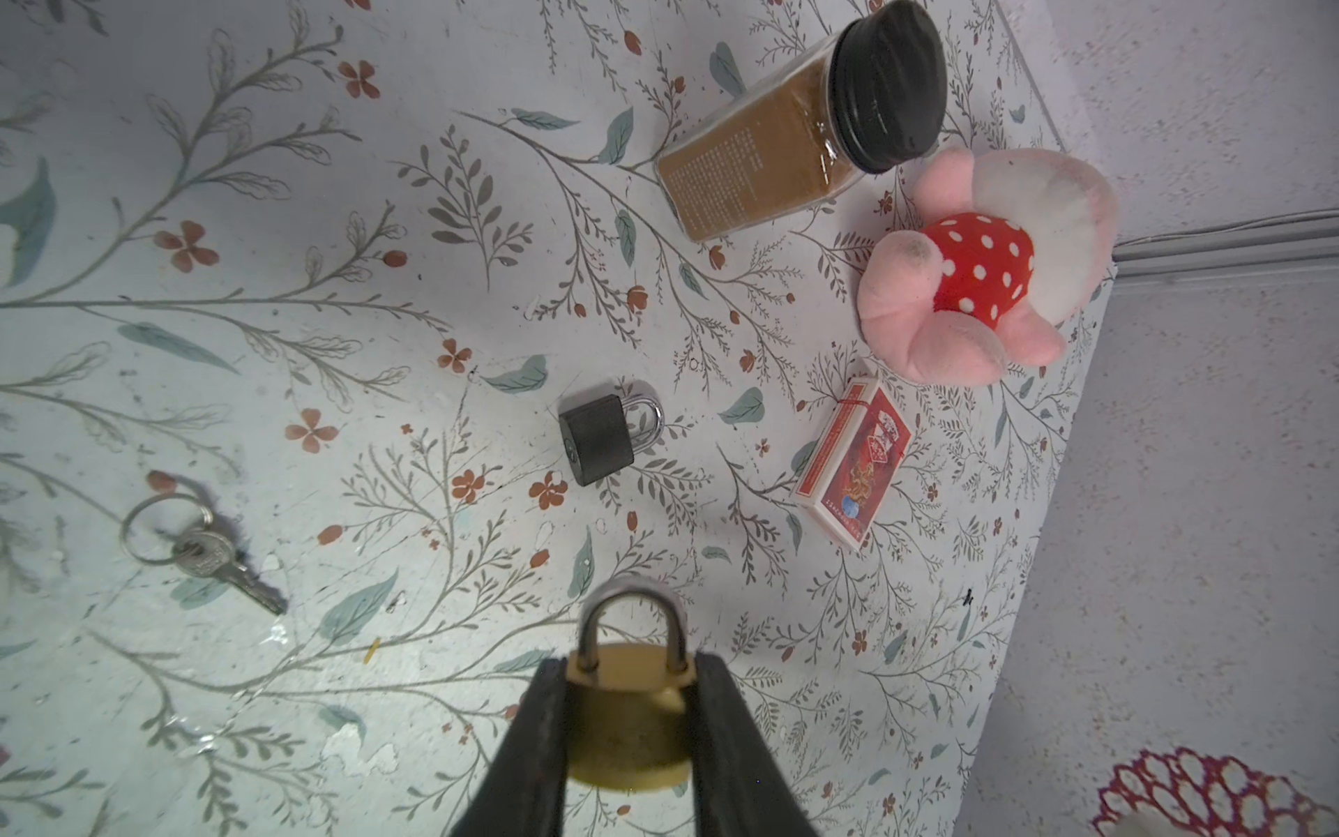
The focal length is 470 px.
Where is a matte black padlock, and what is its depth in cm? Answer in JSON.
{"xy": [602, 448], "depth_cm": 21.0}
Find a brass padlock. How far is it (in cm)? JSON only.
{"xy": [630, 751], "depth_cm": 7.1}
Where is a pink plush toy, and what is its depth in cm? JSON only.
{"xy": [973, 286], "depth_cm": 26.2}
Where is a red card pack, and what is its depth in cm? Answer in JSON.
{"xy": [867, 434], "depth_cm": 29.5}
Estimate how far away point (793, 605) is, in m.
0.31
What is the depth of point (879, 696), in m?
0.37
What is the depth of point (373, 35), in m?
0.16
